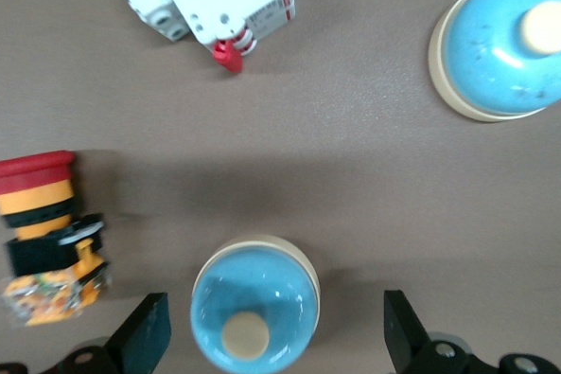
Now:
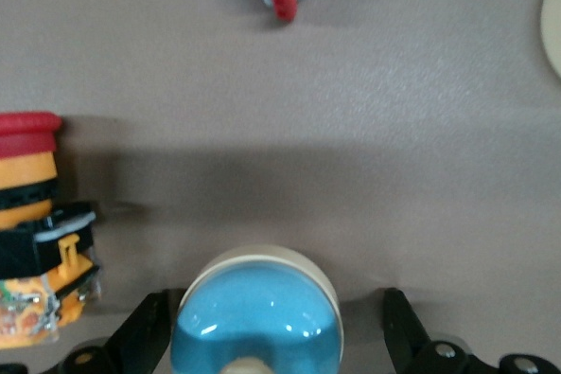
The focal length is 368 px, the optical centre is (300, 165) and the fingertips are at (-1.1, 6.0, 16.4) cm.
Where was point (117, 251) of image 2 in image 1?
[121, 250]
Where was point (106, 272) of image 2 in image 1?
[114, 266]
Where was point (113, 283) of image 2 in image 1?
[120, 275]
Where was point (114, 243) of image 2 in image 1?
[119, 244]
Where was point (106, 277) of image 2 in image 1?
[114, 271]
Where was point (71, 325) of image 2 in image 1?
[89, 306]
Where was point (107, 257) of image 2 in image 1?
[114, 254]
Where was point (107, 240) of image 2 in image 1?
[113, 242]
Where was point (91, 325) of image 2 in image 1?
[104, 307]
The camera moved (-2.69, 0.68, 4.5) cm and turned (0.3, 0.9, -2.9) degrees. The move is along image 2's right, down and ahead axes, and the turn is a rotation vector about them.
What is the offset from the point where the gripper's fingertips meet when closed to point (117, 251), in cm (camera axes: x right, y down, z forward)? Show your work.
In image 1: (121, 250)
Lens distortion: small
With the camera's turn undone = (121, 250) rotated by (-0.3, -0.9, 2.9) degrees = (109, 243)
Parallax in x = 109 − 117 = -8 px, too small to triangulate
Estimated depth ≈ 14.4 cm
Right of the camera = (x − centre x) × depth ÷ focal length = (117 − 300) × 14.4 ÷ 368 = -7.2 cm
Down from the camera = (y − centre y) × depth ÷ focal length = (251 − 165) × 14.4 ÷ 368 = 3.4 cm
From the fingertips = (right, down, depth) − fingertips = (-7.2, 3.4, 14.4) − (-1.1, 6.0, 16.4) = (-6.1, -2.6, -2.0) cm
Would closing now pinch that exact spot? no
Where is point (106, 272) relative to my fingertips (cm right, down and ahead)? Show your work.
In image 1: (114, 266)
Lens distortion: small, but there's too little parallax to triangulate reliably
Estimated depth ≈ 14.5 cm
Right of the camera = (x − centre x) × depth ÷ focal length = (106 − 300) × 14.5 ÷ 368 = -7.6 cm
Down from the camera = (y − centre y) × depth ÷ focal length = (272 − 165) × 14.5 ÷ 368 = 4.2 cm
From the fingertips = (right, down, depth) − fingertips = (-7.6, 4.2, 14.5) − (-1.1, 6.0, 16.4) = (-6.5, -1.8, -1.9) cm
Would closing now pinch that exact spot? no
